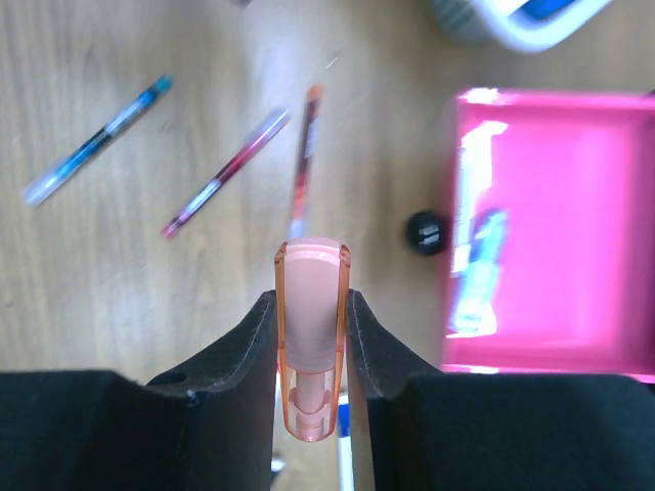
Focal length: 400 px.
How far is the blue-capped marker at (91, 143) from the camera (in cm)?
30.5
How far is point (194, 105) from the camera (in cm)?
32.7
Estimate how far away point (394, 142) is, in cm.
36.6
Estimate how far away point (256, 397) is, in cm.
8.6
